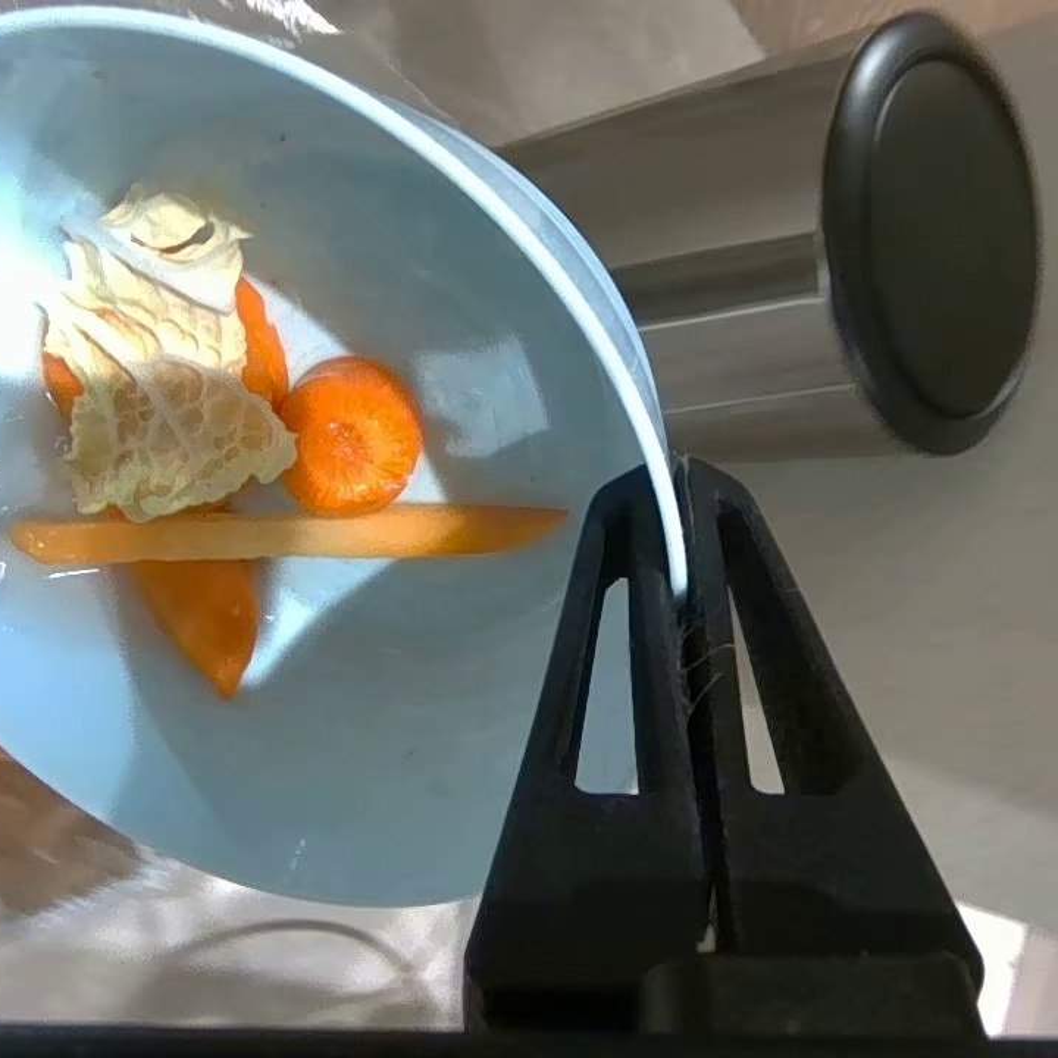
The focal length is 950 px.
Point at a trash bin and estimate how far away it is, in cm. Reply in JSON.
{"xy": [801, 207], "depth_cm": 39.5}
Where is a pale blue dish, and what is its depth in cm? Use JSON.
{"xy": [318, 788], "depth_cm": 16.9}
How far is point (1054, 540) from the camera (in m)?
0.479
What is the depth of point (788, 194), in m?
0.401
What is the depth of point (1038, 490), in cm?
49.8
